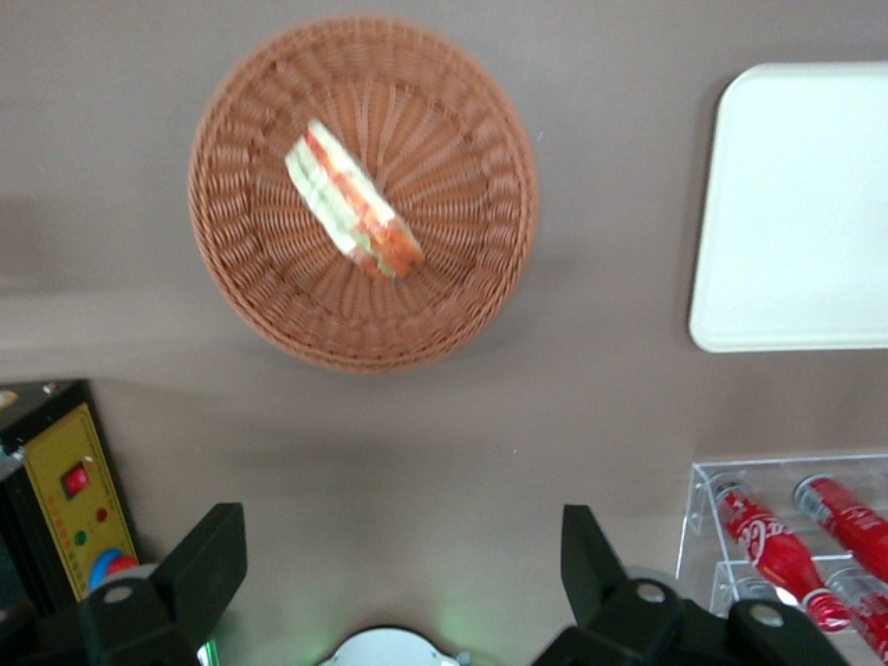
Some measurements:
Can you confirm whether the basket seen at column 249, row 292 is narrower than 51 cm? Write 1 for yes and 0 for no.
1
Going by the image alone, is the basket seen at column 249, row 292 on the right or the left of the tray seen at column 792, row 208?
Left
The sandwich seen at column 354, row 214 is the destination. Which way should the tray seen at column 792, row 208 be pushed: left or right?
Left
